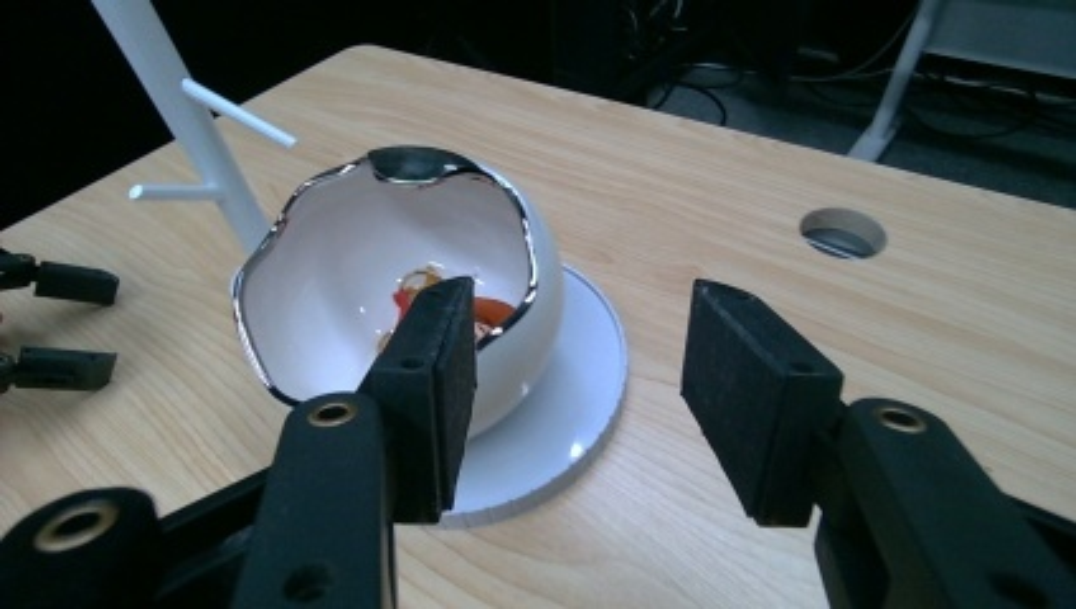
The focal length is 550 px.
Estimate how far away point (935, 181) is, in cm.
36.9
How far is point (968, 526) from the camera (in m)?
0.052
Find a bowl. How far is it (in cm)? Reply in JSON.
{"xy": [409, 219], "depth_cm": 28.3}
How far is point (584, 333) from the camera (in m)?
0.289
